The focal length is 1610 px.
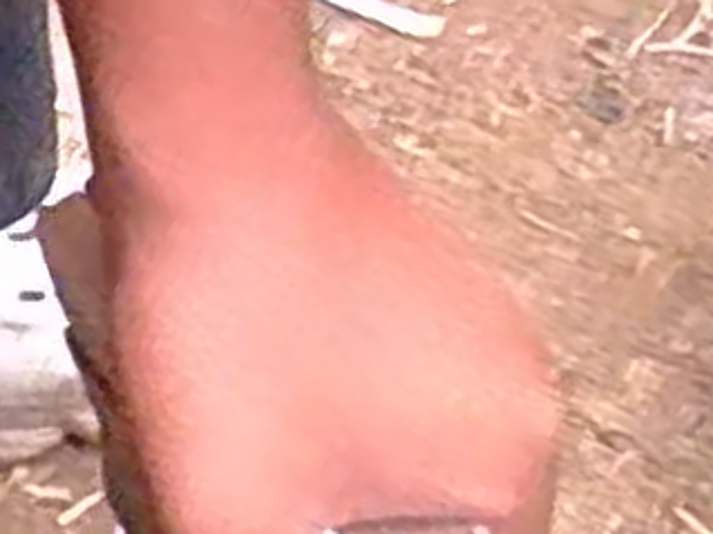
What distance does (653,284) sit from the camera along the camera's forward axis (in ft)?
2.187

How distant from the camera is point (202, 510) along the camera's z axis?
0.293 metres

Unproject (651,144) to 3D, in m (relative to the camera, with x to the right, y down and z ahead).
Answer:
(0.124, -0.053, 0.708)

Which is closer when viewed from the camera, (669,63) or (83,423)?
(83,423)

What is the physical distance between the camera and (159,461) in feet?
0.960

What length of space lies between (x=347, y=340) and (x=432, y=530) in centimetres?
4.0

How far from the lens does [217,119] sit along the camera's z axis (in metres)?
0.290

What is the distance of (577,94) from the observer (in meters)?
0.722

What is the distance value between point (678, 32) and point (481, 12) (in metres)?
0.087

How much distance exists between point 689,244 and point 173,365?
0.422 meters

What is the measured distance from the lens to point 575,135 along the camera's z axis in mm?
711

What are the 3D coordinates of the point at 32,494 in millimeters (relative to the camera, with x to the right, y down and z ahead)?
(-121, 85, 596)

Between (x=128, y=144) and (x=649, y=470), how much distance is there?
383mm

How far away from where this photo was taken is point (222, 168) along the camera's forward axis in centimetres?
29.2

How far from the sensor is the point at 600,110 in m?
0.718

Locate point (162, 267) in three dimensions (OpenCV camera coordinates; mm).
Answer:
(-35, 0, 288)

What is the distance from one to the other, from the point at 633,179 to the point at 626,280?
51 mm

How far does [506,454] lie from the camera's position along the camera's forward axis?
31.9cm

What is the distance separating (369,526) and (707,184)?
1.360 feet
